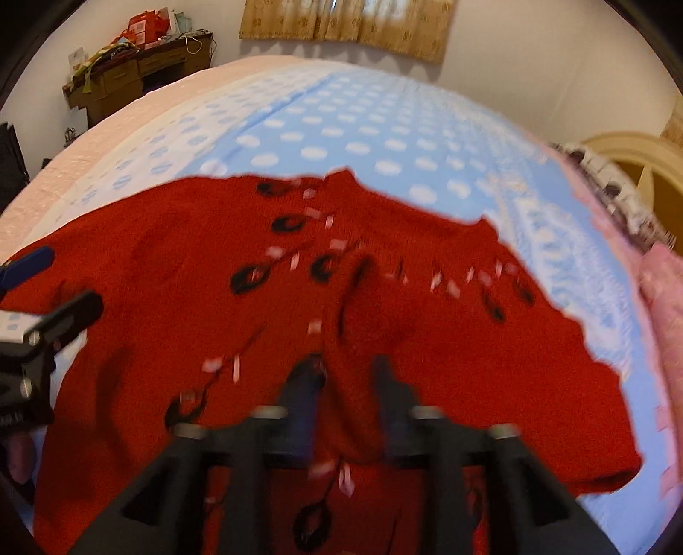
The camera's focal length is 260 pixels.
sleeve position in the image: (367, 308)
